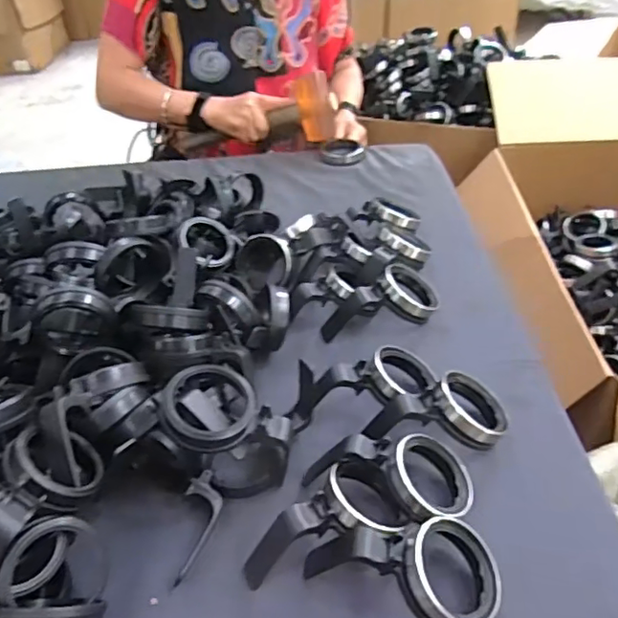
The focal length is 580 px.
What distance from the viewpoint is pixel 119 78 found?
1.015 m

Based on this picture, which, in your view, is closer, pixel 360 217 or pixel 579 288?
pixel 360 217

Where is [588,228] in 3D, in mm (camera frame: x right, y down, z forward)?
(540, -156, 1119)

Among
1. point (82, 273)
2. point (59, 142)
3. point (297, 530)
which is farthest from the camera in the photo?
point (59, 142)

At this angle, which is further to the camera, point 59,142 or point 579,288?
point 59,142

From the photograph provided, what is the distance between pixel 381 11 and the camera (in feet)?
7.416

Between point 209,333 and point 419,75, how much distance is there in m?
1.053

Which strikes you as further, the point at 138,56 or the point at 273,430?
the point at 138,56

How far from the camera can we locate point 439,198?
0.838m

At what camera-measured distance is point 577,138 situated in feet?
3.892

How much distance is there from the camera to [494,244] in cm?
99.4

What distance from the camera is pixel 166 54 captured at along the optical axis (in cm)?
108.0

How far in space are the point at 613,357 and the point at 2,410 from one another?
897mm

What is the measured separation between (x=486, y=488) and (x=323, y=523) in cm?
15.5

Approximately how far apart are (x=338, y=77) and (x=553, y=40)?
2.754 ft

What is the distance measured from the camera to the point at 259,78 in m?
1.077

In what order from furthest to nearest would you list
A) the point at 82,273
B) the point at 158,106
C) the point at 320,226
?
1. the point at 158,106
2. the point at 320,226
3. the point at 82,273

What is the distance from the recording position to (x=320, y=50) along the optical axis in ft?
3.762

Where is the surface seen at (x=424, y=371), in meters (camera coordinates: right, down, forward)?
(0.113, 0.061, 0.571)

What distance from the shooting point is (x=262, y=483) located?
497 mm

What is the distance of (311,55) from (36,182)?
57.1 centimetres

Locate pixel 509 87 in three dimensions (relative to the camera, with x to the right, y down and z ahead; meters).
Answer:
(0.427, -0.472, 1.229)

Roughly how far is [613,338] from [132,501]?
85.2 centimetres
